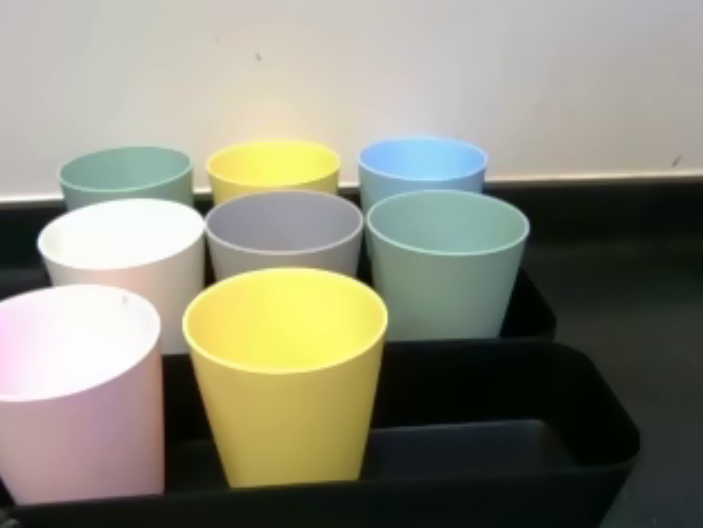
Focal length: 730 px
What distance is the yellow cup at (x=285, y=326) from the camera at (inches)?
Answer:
approximately 11.9 inches
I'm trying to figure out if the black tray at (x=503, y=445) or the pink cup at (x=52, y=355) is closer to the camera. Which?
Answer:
the pink cup
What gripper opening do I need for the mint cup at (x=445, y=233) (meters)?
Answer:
approximately 0.066 meters
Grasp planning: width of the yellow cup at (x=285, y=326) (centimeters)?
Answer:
approximately 6.3 centimeters
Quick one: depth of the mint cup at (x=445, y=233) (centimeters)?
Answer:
approximately 38.6 centimeters
